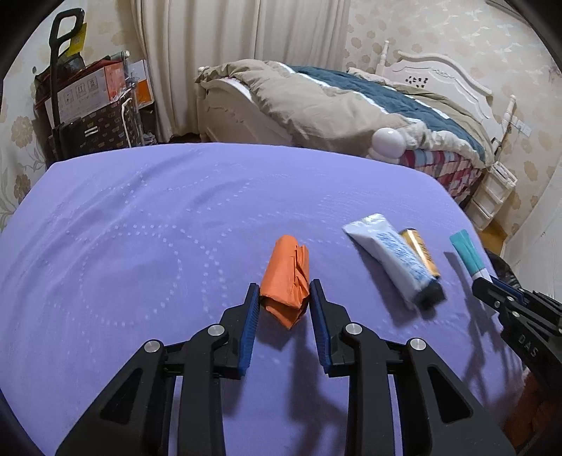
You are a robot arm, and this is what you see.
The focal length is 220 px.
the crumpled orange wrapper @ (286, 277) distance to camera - 11.5 cm
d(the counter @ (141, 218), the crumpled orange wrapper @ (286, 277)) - 15.6 cm
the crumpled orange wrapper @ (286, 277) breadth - 2.6 cm
